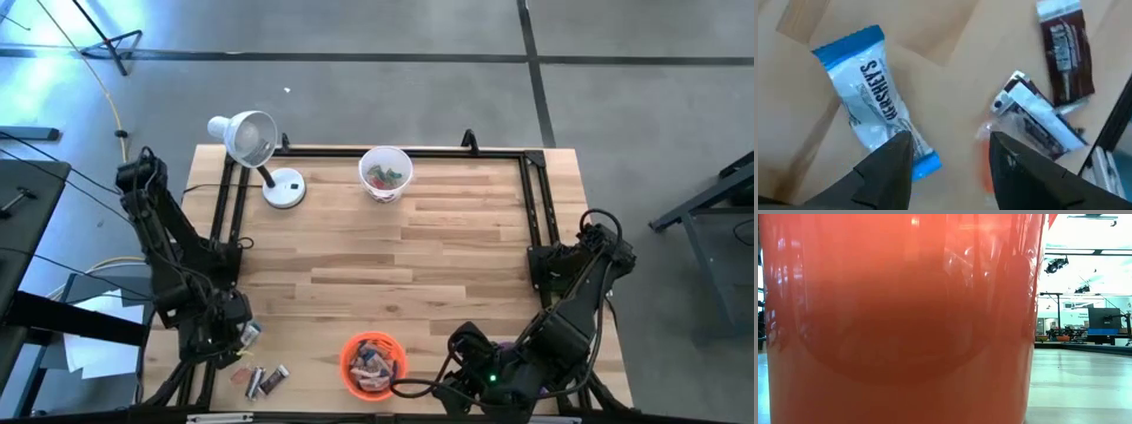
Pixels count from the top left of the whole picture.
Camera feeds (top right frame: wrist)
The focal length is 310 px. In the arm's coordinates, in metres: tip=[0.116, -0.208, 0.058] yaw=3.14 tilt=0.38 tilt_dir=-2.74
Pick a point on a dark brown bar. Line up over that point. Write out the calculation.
Dark brown bar: pixel (1065, 47)
Spot straight below the gripper: (907, 109)
Gap right in the image ≈ 0.105 m
Gap up in the image ≈ 0.031 m
Image right, in the arm's axes = (cos(yaw), sin(yaw)) = (cos(3.14), sin(3.14)) = (-1.000, 0.002)
Image up, in the arm's axes = (-sin(yaw), cos(yaw)) = (-0.002, -1.000)
Move = gap right × image right + gap up × image up = 0.105 × (-1.000, 0.002) + 0.031 × (-0.002, -1.000) = (-0.105, -0.031) m
New position = tip + move = (0.116, -0.208) + (-0.105, -0.031) = (0.011, -0.239) m
Distance to move = √((-0.105)² + (-0.031)²) = 0.109 m
Lined up already (within 0.02 m)? 0.109 ≥ 0.02, so no
